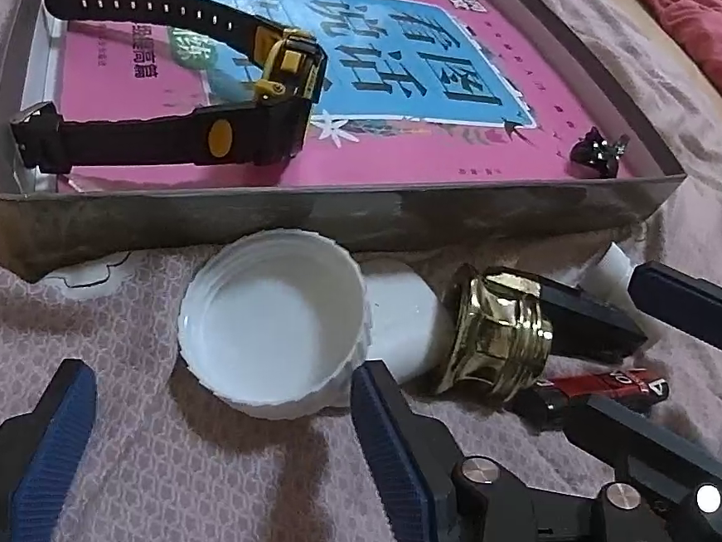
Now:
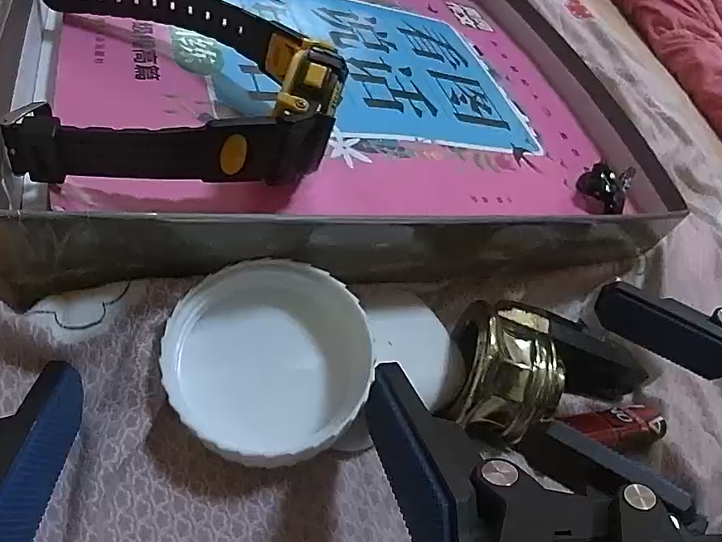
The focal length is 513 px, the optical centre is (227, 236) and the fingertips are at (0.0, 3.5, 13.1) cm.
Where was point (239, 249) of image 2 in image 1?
[229, 220]
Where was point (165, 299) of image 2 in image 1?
[168, 267]
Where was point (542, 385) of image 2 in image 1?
[527, 343]
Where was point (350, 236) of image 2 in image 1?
[332, 206]
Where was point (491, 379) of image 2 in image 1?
[473, 336]
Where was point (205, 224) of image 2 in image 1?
[191, 198]
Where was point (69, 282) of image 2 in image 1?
[76, 256]
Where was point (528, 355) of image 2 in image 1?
[511, 313]
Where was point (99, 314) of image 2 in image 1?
[104, 274]
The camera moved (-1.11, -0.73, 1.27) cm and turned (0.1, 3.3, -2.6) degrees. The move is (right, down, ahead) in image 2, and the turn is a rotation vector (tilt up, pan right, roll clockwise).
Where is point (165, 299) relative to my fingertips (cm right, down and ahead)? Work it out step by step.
Match in image 1: (168, 267)
Lens distortion: small
Corrected for the turn = (168, 267) rotated by (-0.1, -3.3, 2.6) degrees = (136, 265)
Shift in y = 265 - 299 = -34 px
Pixels from centre = 265 - 236 = 29 px
Depth = (focal length * move down - pixels from centre * move ahead) / shift = (513 * (-0.73) - 29 * 1.27) / (-34) = (-374.49 - 36.83) / (-34) = -411.32 / (-34) = 12.1 cm
Right of the camera = (x - centre x) * depth / focal length = (165 - 227) * 12.1 / 513 = -1.5 cm
Down from the camera = (y - centre y) * depth / focal length = (299 - 236) * 12.1 / 513 = 1.5 cm
From the fingertips = (right, down, depth) - fingertips = (-1.5, 1.5, 12.1) - (0.0, 3.5, 13.1) = (-1.5, -2.0, -1.0) cm
Between the fingers? no
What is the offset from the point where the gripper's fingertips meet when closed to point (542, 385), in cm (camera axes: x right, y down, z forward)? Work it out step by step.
Match in image 1: (527, 343)
Lens distortion: too large to triangulate
Estimated depth ≈ 12.5 cm
Right of the camera ≈ 9.2 cm
Down from the camera ≈ 4.4 cm
From the fingertips = (right, down, depth) - fingertips = (9.2, 4.4, 12.5) - (0.0, 3.5, 13.1) = (9.2, 0.9, -0.6) cm
Between the fingers? no
